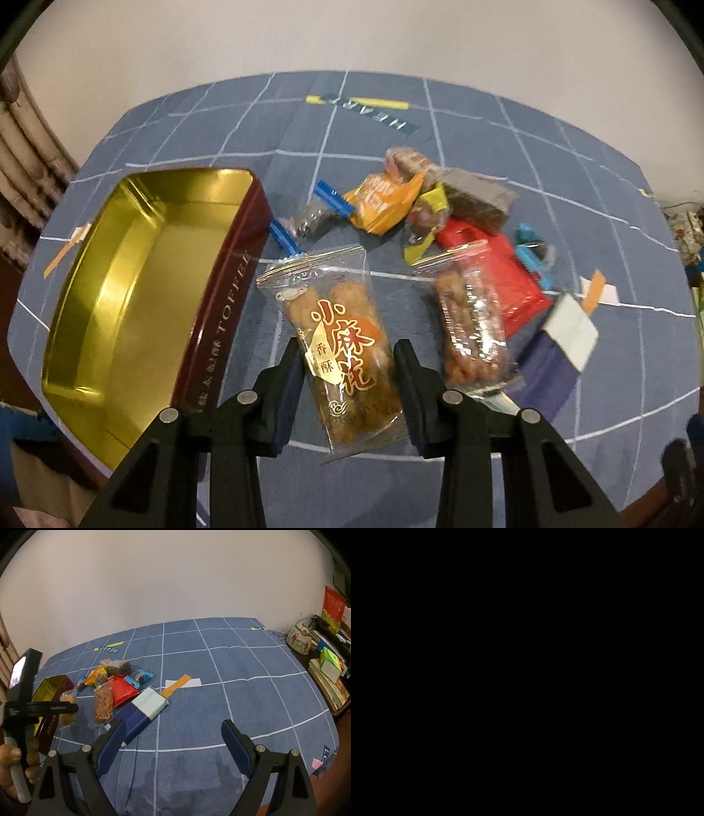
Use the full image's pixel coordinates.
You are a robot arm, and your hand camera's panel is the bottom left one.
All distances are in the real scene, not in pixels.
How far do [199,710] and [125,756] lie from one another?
151mm

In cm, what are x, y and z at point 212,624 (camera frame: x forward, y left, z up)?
(46.3, -14.8, 21.7)

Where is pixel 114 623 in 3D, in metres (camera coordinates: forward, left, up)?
(0.517, 0.261, 0.260)

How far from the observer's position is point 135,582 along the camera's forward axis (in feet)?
1.312

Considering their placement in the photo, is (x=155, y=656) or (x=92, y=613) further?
(x=92, y=613)

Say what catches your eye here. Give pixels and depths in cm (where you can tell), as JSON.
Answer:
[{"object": "tin", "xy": [52, 688]}, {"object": "blue-and-white flat pack", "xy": [144, 710], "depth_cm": 22.7}, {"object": "packet", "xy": [67, 719], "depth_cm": 18.7}]

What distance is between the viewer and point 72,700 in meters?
0.223

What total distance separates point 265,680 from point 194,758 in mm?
221

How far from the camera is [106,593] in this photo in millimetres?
416

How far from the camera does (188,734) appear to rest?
204 mm

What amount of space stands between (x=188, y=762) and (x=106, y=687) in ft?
0.756

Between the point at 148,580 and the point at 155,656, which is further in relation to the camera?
the point at 148,580

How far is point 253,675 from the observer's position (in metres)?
0.264

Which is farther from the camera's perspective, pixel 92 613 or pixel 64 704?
pixel 92 613

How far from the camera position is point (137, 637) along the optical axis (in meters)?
0.468

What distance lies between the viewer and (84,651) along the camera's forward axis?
1.628ft

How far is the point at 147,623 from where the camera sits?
1.734 ft

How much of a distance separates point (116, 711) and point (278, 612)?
0.772 m
